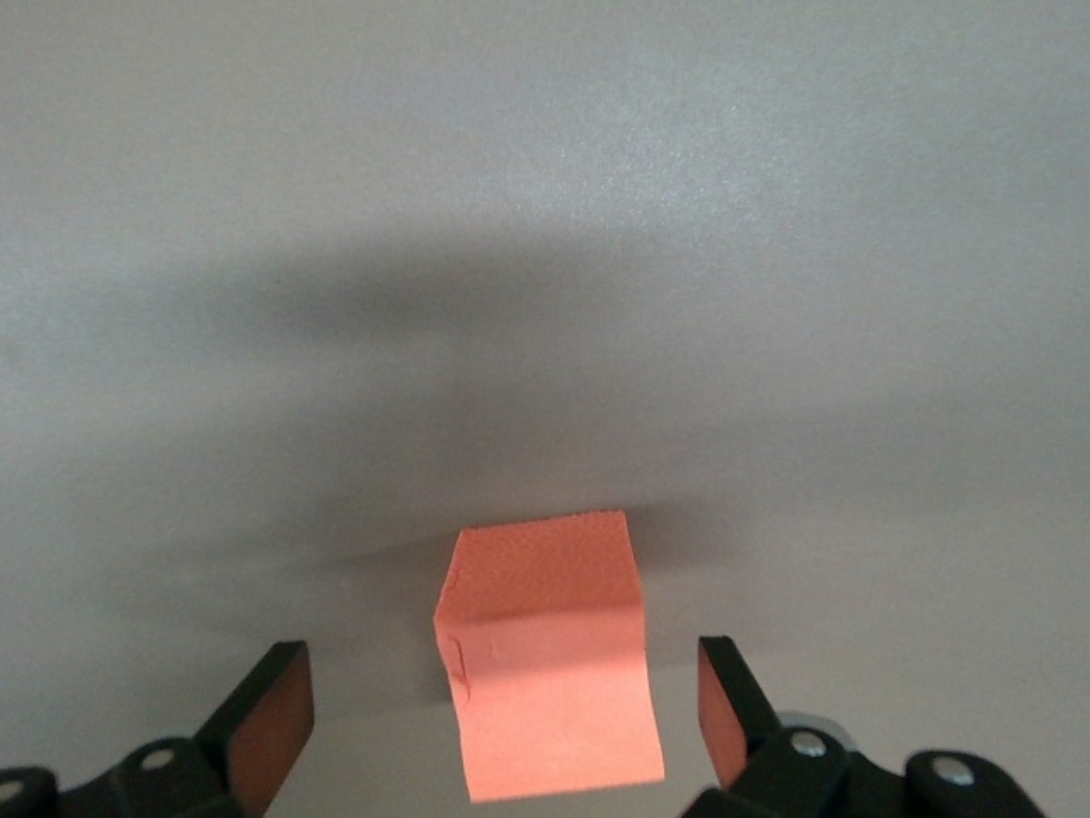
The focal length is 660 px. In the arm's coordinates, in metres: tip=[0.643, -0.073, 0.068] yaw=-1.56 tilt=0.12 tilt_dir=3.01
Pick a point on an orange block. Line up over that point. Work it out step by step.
Orange block: at (539, 614)
Going straight down, the gripper lands at: (509, 622)
Error right in the image ~ 0.008 m
Error up in the image ~ 0.003 m
Image right, in the arm's axes = (cos(yaw), sin(yaw)) = (cos(-1.56), sin(-1.56)) = (0.011, -1.000)
Image up, in the arm's axes = (-sin(yaw), cos(yaw)) = (1.000, 0.011)
Move = error right * image right + error up * image up = 0.008 * (0.011, -1.000) + 0.003 * (1.000, 0.011) = (0.003, -0.008) m
New position = tip + move = (0.643, -0.073) + (0.003, -0.008) = (0.646, -0.081) m
Length of the move = sqrt(0.003**2 + (-0.008)**2) = 0.009 m
Already lined up (within 0.02 m)? 0.009 < 0.02, so yes
